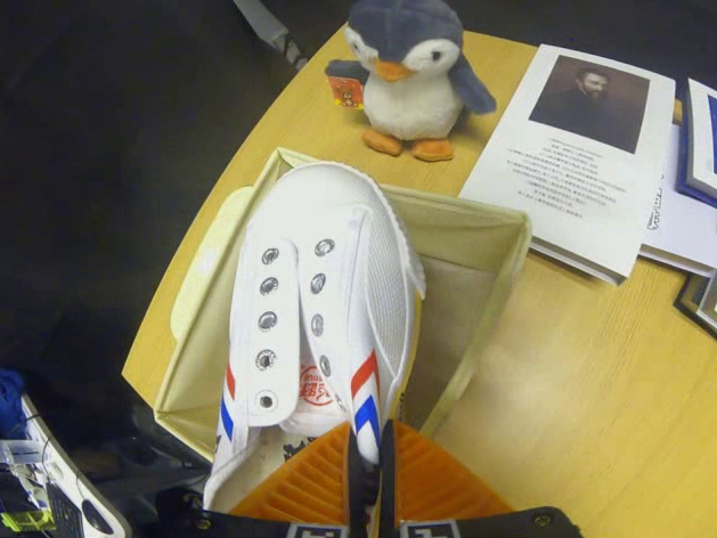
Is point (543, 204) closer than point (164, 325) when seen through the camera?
Yes

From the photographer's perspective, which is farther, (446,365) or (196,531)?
(446,365)

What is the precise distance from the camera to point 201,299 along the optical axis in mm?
272

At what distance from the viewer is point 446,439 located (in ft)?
1.099

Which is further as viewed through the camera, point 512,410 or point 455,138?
point 455,138

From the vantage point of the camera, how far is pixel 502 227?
22.2 centimetres

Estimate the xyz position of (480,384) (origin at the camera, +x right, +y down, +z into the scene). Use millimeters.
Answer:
(120, 131, 340)

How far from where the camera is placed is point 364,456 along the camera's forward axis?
0.373 feet

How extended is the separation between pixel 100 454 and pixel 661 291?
1.676 metres

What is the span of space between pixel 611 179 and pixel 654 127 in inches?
3.88

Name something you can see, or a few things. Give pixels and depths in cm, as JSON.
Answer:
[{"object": "open fabric storage box", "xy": [481, 246], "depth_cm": 27.8}, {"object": "white canvas sneaker", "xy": [316, 309], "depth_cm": 13.9}]

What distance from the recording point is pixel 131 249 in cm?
86.9

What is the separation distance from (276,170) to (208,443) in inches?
10.39

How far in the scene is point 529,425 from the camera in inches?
12.34

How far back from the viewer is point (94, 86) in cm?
55.5

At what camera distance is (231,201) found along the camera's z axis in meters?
0.507

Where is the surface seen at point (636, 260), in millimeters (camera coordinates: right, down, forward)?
(292, -13, 316)

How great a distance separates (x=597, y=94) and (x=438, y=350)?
1.170 ft
